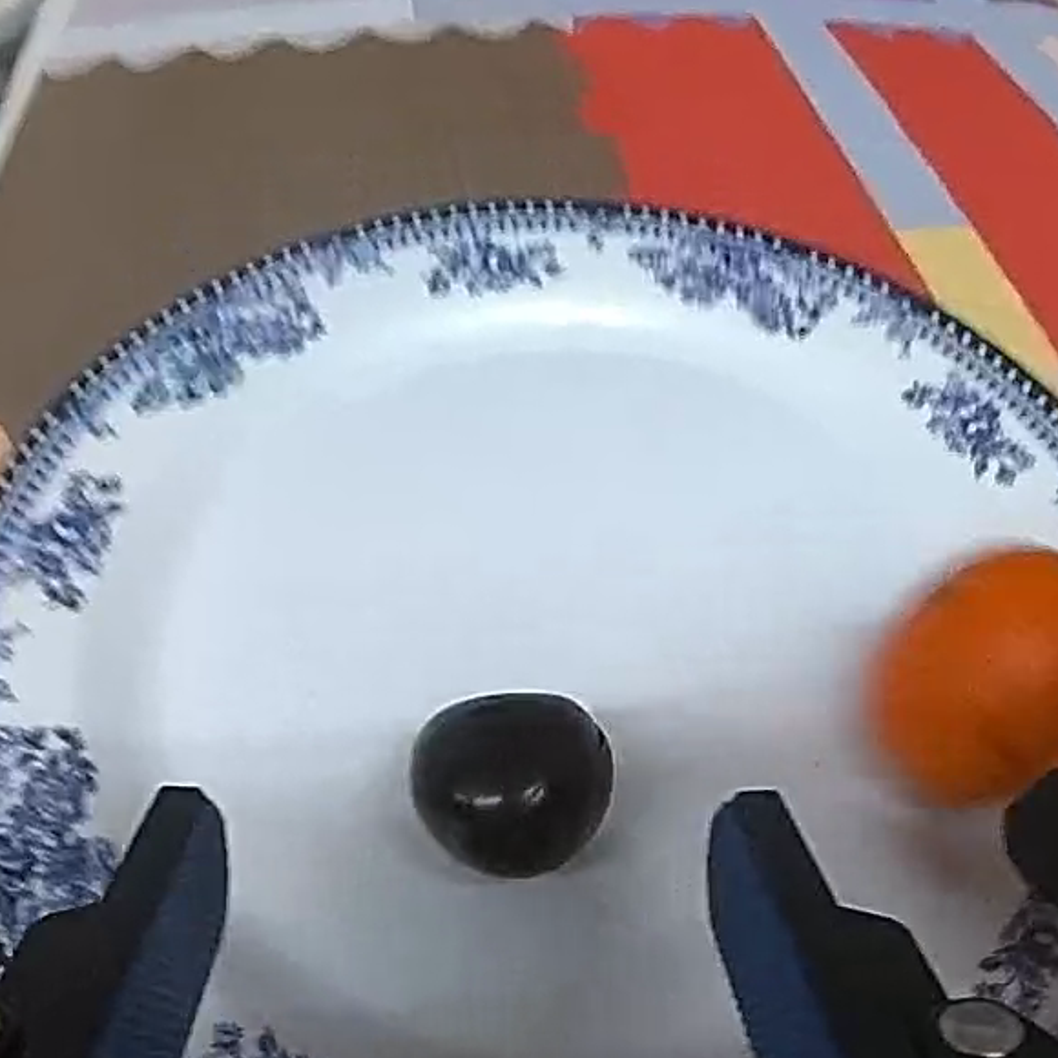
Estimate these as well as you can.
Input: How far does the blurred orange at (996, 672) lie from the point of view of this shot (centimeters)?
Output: 14.9
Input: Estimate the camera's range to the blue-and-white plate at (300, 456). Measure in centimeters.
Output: 21.1
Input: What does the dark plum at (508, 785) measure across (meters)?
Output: 0.028
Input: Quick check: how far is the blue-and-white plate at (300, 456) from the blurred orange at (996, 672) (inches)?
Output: 5.1
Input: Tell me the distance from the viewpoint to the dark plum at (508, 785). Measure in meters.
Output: 0.146
